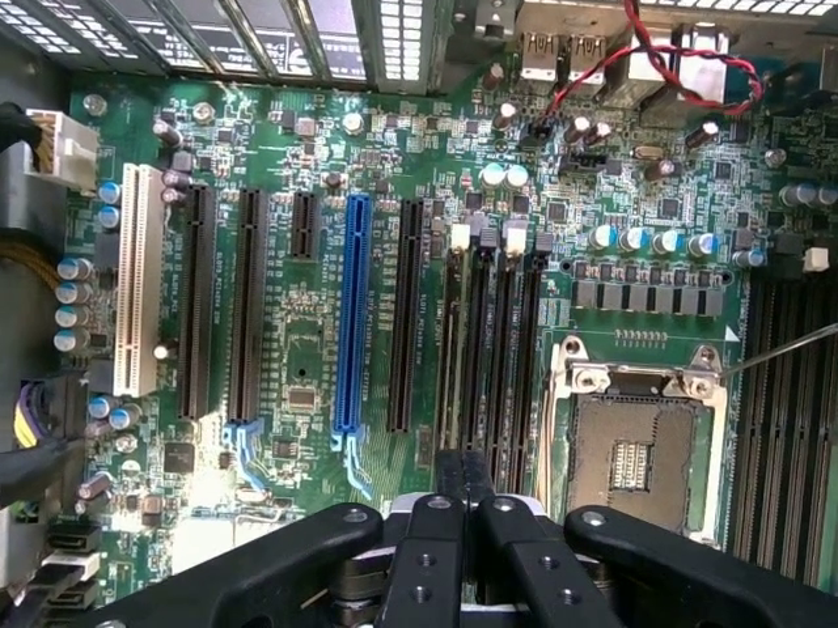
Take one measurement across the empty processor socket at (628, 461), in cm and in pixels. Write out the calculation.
Physical size ≈ 4.9 cm
Edges: (572, 457), (690, 467)
Apparent size = sqrt((690 - 572)^2 + (467 - 457)^2) = 118 px
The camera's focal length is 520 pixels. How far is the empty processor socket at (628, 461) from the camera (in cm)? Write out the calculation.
Distance = focal length * physical size / apparent size = 520 * 4.9 / 118 = 21.6 cm
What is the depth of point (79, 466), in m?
0.198
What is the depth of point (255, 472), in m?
0.204
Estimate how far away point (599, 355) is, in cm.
20.7
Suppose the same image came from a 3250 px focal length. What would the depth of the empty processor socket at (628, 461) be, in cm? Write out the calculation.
Distance = focal length * physical size / apparent size = 3250 * 4.9 / 118 = 135.0 cm
